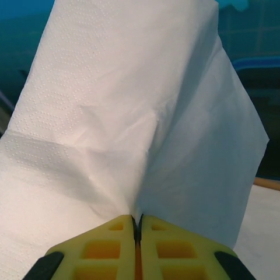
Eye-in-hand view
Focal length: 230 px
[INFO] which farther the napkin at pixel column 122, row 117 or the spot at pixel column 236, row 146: spot at pixel column 236, row 146
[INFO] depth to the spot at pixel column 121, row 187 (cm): 9.6
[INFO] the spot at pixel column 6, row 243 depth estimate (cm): 10.5
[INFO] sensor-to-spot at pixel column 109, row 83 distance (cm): 10.9
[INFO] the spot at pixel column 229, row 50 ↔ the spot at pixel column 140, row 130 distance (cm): 29.4
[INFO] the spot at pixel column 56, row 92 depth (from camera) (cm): 11.3
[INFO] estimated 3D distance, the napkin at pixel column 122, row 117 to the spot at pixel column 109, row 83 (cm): 1.9
